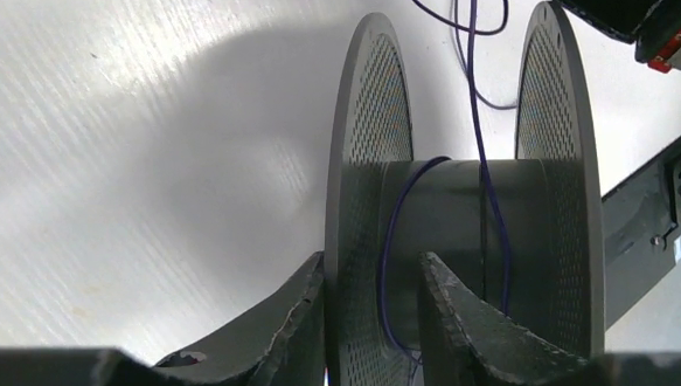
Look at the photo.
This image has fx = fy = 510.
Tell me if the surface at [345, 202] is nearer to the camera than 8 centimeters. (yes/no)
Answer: No
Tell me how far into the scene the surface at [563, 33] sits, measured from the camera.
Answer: Somewhere near 15.4 centimeters.
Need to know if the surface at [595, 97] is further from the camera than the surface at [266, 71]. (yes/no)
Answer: Yes
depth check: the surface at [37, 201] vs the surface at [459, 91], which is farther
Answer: The surface at [459, 91] is deeper.
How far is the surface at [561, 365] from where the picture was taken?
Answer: Roughly 6.6 centimeters.
